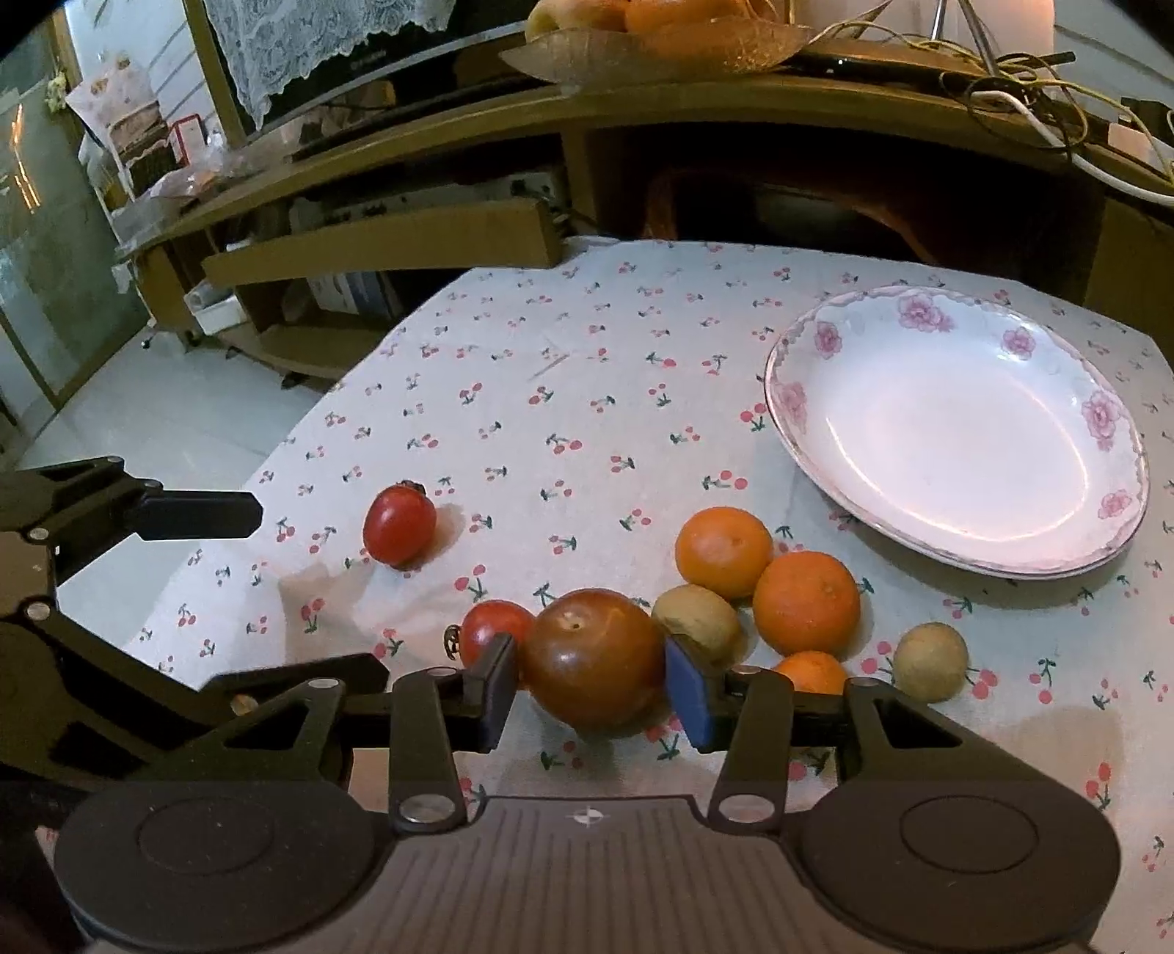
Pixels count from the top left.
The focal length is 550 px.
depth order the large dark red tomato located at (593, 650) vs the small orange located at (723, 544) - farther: The small orange
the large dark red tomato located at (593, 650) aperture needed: 37mm
